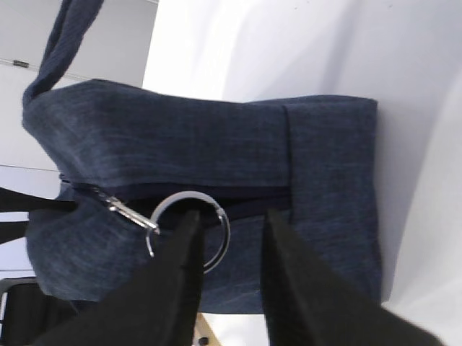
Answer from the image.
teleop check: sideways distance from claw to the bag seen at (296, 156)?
3.2cm right

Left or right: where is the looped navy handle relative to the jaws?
Left

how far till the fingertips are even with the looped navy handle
8.9cm

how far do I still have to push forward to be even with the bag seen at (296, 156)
5.1cm

